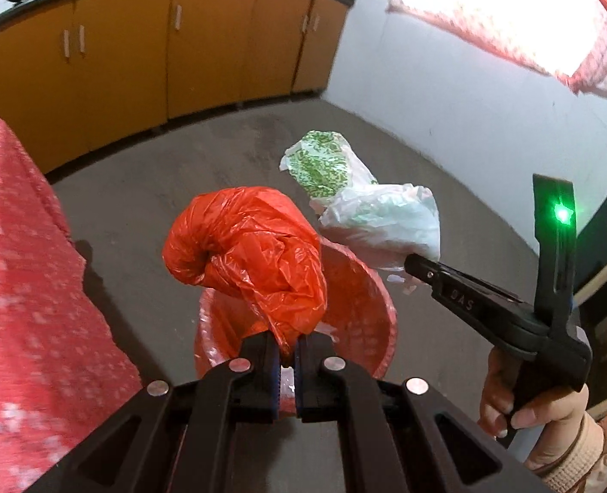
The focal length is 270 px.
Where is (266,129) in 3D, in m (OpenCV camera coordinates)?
(-0.176, -0.576, 1.198)

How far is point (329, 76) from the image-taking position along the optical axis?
155.8 centimetres

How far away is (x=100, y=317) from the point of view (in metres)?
0.345

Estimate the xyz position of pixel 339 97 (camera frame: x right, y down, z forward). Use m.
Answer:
(0.262, -1.025, 1.611)

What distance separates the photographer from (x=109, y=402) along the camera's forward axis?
151 mm

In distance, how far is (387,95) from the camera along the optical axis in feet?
4.576

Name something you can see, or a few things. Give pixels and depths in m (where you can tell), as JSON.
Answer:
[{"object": "red flowered cloth", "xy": [1, 276]}, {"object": "crumpled red plastic bag", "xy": [250, 263], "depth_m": 0.099}, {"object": "white bag", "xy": [375, 220], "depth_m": 0.207}, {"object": "white wall", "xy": [439, 96], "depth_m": 1.189}, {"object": "red bin", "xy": [358, 311], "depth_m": 0.433}]

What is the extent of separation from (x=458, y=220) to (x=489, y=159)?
0.514 m

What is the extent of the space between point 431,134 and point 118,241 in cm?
162.8

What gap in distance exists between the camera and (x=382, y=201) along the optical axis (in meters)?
0.200

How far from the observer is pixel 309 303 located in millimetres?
96

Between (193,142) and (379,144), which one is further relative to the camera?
(379,144)

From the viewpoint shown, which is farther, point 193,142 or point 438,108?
point 438,108

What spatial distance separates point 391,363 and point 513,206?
1312mm

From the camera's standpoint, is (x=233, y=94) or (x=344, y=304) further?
(x=233, y=94)

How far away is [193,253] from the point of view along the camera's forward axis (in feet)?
0.370

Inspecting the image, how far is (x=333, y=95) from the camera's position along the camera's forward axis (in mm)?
1630

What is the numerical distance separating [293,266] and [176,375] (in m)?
0.533
